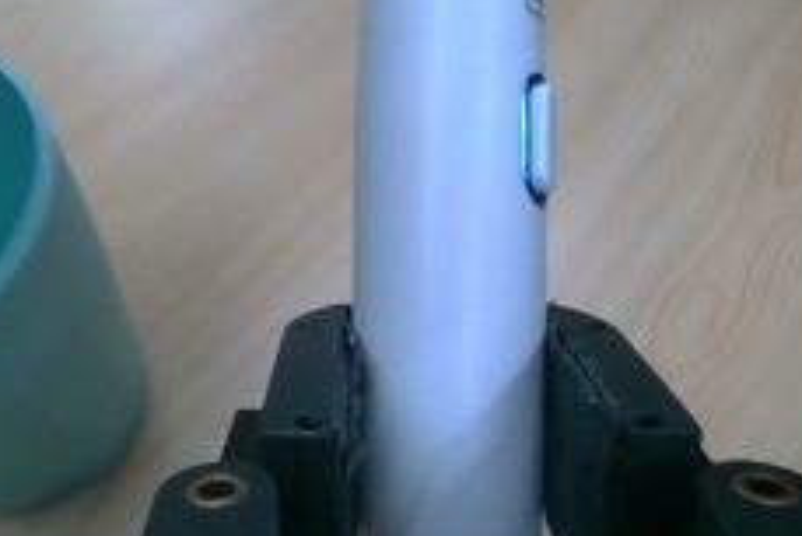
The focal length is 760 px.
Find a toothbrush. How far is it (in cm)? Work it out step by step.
Location: (453, 120)
Edge pixels: (354, 325), (543, 326)
Apparent size = sqrt((543 - 354)**2 + (326 - 325)**2) = 189 px
True size ~ 2.3 cm
Distance from the camera = focal length * true size / apparent size = 760 * 2.3 / 189 = 9.2 cm
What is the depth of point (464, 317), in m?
0.09
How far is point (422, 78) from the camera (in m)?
0.09
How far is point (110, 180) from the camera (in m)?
0.26
